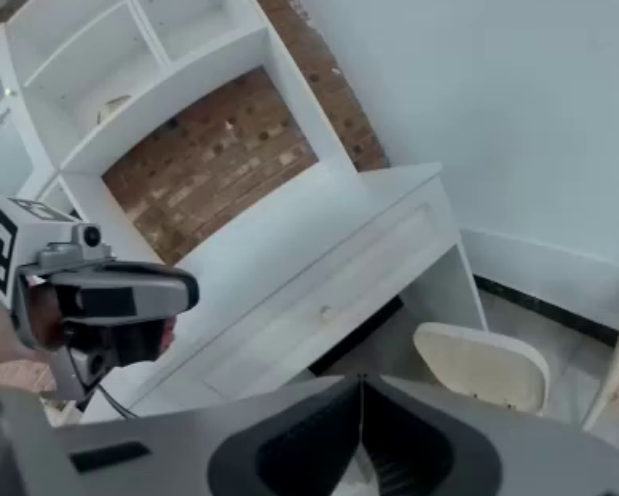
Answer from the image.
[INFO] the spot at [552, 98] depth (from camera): 0.302 metres
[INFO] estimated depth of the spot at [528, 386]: 0.213 metres
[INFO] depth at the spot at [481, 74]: 0.432 metres
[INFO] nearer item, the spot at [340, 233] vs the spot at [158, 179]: the spot at [340, 233]
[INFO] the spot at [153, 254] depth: 0.832 metres
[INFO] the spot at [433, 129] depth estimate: 0.707 metres
